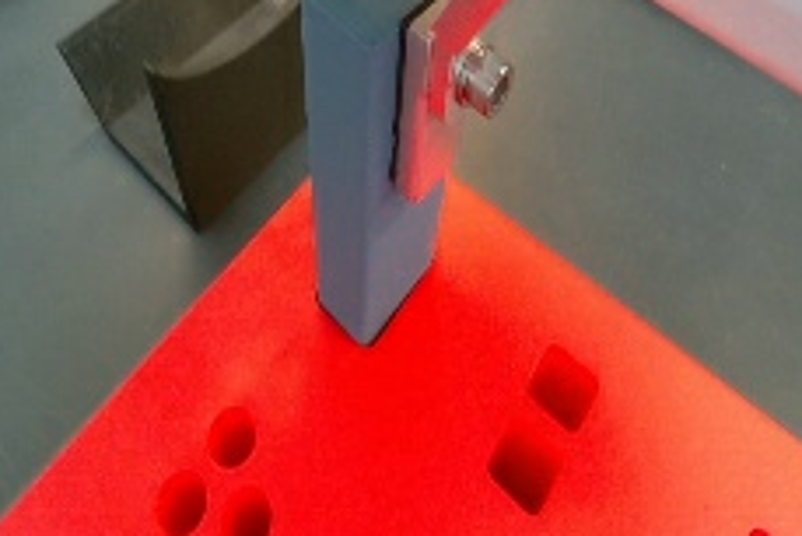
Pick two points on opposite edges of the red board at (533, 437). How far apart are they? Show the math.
Actual size: about 22.0 cm
Opposite edges: (78, 437), (793, 437)
Size in the image = 793 - 78 = 715 px
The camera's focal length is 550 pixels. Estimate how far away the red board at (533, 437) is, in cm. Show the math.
Depth = focal length * actual size / size in the image = 550 * 22.0 / 715 = 16.9 cm
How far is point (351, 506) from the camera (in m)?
0.159
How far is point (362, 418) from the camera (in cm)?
17.1
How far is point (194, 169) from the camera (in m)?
0.249
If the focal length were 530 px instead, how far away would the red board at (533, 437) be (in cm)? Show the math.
Depth = focal length * actual size / size in the image = 530 * 22.0 / 715 = 16.3 cm
